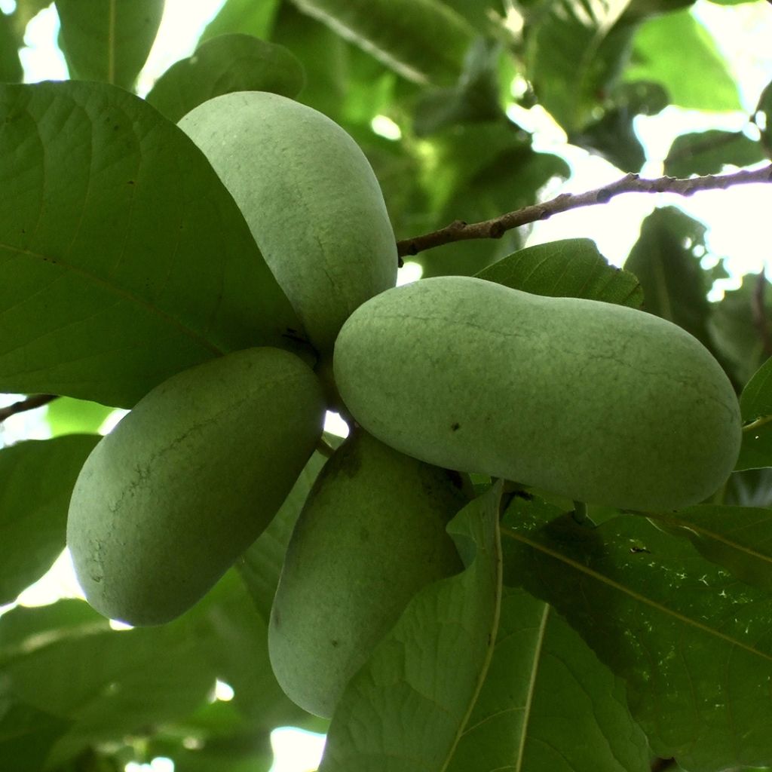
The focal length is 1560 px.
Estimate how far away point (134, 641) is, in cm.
64.7
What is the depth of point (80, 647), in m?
0.636
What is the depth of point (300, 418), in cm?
43.8
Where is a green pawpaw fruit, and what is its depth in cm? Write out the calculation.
Location: (540, 390)
Edge pixels: (336, 344), (738, 440)
Size in pixels = sqrt((738 - 336)^2 + (440 - 344)^2) = 413 px
Real size ≈ 10.5 cm
Depth = focal length * real size / size in pixels = 1560 * 10.5 / 413 = 39.7 cm
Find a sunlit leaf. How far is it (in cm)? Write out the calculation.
Location: (567, 272)
Edge pixels: (480, 271), (639, 285)
Size in pixels = sqrt((639 - 480)^2 + (285 - 271)^2) = 160 px
Real size ≈ 5.0 cm
Depth = focal length * real size / size in pixels = 1560 * 5.0 / 160 = 48.8 cm
